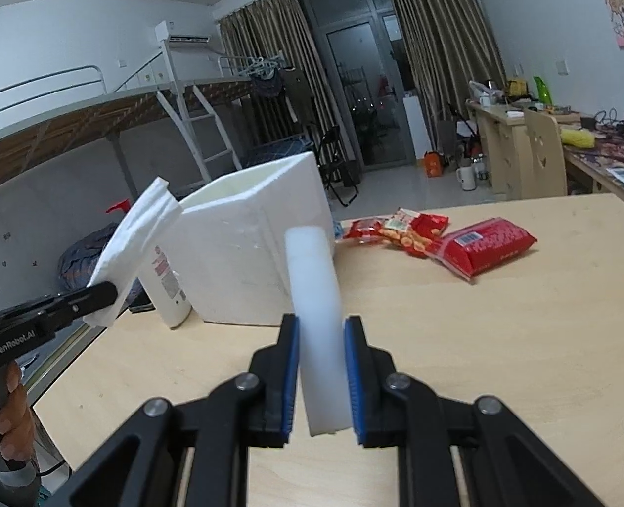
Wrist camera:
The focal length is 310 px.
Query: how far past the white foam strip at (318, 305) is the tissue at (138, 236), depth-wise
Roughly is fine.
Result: 72 mm
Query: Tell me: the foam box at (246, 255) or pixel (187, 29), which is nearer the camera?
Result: the foam box at (246, 255)
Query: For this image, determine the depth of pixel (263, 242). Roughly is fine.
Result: 294 mm
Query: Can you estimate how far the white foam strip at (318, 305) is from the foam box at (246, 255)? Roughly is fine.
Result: 198 mm
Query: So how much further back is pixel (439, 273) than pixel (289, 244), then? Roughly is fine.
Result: 193 mm
